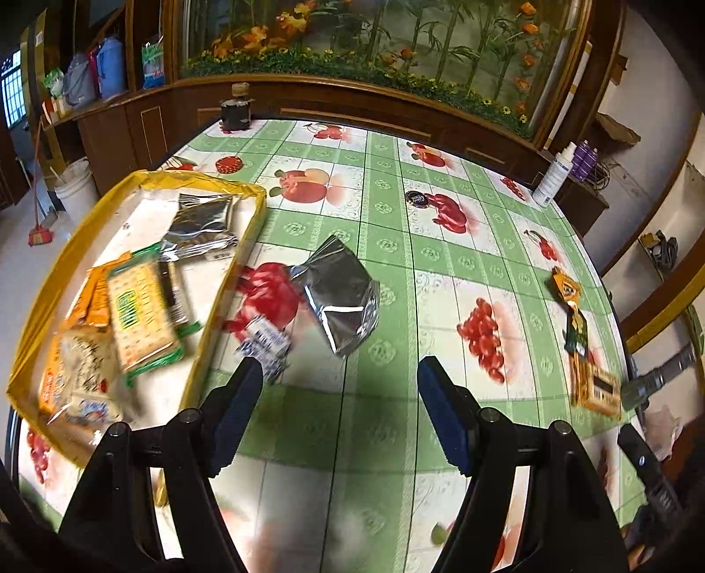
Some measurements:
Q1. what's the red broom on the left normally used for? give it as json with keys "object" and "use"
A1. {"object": "broom", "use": "sweeping dirt and dust off the floor"}

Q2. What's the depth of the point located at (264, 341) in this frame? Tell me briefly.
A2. About 0.187 metres.

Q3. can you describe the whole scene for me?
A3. two black grippers reach over a table with a green and white checked cover printed with fruit. a yellow-edged tray of packaged snacks sits on the left, with more packets lying loose on the table. behind it there's a wood-framed panel with plants and orange flowers, and a broom and bucket stand on the floor to the left.

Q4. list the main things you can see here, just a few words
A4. table with a fruit-print cover, yellow-edged tray, snack packets, silver pouches, white bottle, broom, bucket, black grippers

